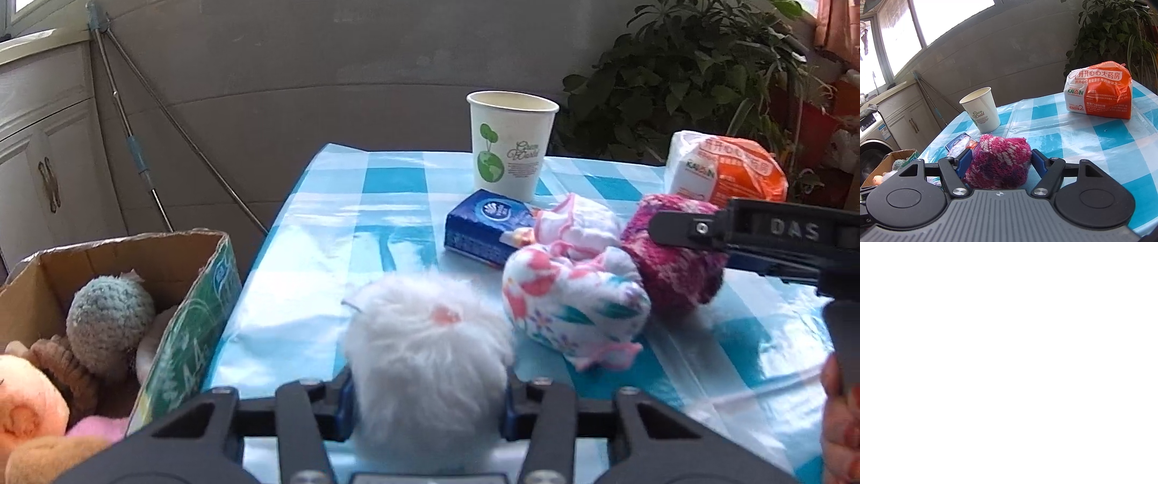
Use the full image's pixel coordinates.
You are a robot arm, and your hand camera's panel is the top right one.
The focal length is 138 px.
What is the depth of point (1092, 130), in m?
0.172
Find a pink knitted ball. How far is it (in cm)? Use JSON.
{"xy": [999, 162], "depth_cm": 10.7}
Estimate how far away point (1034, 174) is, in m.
0.133
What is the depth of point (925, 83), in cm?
110.5
